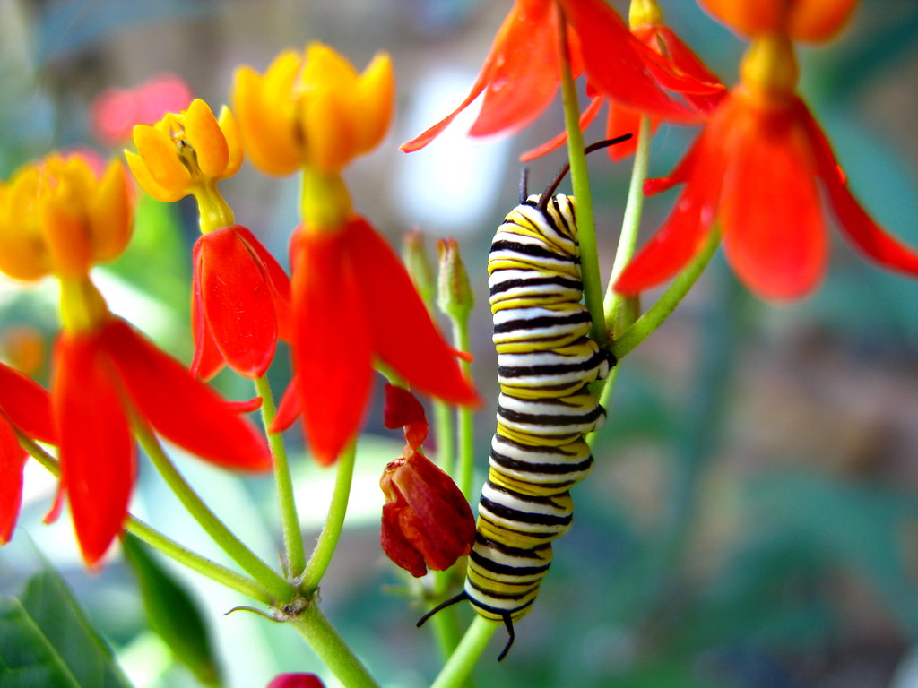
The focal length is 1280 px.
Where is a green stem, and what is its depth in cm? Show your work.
Location: (582, 201)
Edges: (563, 22), (601, 344)
Apparent size = sqrt((601 - 563)**2 + (344 - 22)**2) = 324 px
Real size ~ 1.5 cm
Depth = focal length * real size / apparent size = 1280 * 1.5 / 324 = 5.9 cm
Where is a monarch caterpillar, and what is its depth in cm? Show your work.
Location: (535, 403)
Edges: (498, 659), (590, 146)
Apparent size = sqrt((590 - 498)**2 + (659 - 146)**2) = 521 px
Real size ~ 2.5 cm
Depth = focal length * real size / apparent size = 1280 * 2.5 / 521 = 6.1 cm
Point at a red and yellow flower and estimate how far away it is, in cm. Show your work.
Location: (340, 245)
Edges: (307, 47), (354, 433)
Apparent size = sqrt((354 - 307)**2 + (433 - 47)**2) = 389 px
Real size ~ 1.7 cm
Depth = focal length * real size / apparent size = 1280 * 1.7 / 389 = 5.6 cm
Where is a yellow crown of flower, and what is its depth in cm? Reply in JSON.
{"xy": [313, 109], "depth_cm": 5.4}
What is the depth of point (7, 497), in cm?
6.0
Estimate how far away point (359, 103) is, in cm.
5.5
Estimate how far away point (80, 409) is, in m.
0.053
